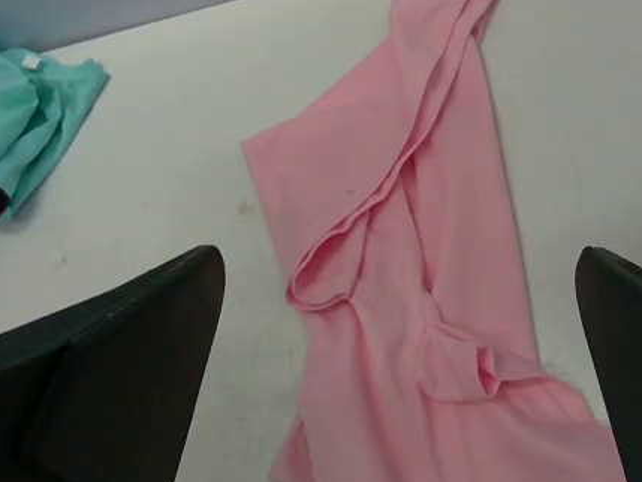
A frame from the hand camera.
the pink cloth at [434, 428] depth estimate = 36.4 centimetres
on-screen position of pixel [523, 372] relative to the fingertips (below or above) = below
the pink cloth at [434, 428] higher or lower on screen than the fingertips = lower
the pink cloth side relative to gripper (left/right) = right
